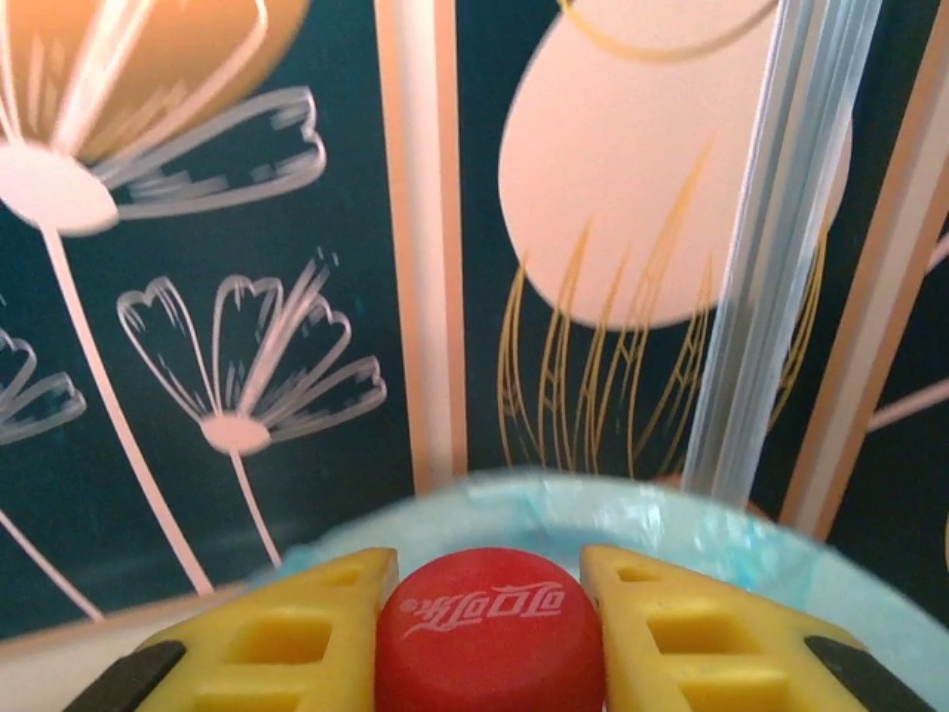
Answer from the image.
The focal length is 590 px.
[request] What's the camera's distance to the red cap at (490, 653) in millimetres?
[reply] The red cap at (490, 653) sits about 71mm away.
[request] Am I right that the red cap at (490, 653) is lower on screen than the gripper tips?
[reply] Yes.
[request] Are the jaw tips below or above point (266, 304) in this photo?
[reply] The jaw tips appear below point (266, 304) in the photo.
